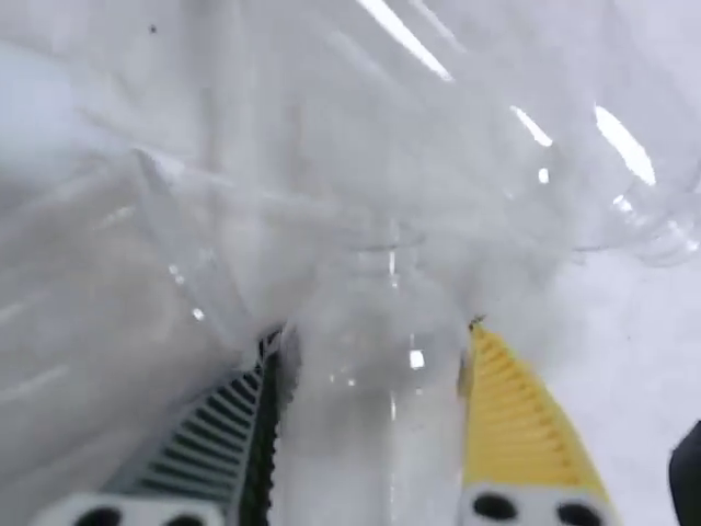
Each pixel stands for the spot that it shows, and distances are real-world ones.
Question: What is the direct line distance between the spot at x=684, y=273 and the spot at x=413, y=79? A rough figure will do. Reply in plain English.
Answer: A string stretched from the spot at x=684, y=273 to the spot at x=413, y=79 would measure 5 inches.

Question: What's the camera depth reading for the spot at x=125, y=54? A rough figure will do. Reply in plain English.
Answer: From the lens, the spot at x=125, y=54 is about 4 inches away.

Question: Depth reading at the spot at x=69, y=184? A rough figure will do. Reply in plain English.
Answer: The spot at x=69, y=184 lies at roughly 4 inches from the camera.

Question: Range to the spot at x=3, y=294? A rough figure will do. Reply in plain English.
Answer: The distance from the camera to the spot at x=3, y=294 is 4 inches.

